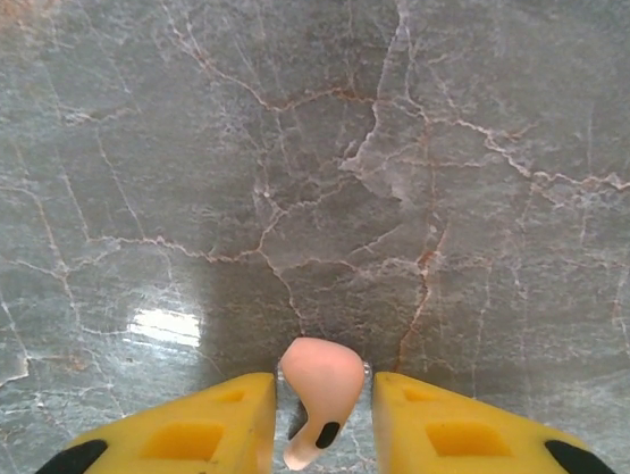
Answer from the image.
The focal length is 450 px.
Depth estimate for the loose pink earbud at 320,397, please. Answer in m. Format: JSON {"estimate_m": 0.082}
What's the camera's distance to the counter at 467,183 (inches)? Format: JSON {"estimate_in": 3.2}
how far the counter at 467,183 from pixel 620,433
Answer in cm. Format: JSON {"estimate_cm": 6.7}
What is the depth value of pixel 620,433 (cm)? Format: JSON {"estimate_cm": 9.6}
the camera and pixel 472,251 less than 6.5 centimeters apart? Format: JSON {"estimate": false}
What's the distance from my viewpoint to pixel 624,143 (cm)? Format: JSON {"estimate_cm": 7.7}
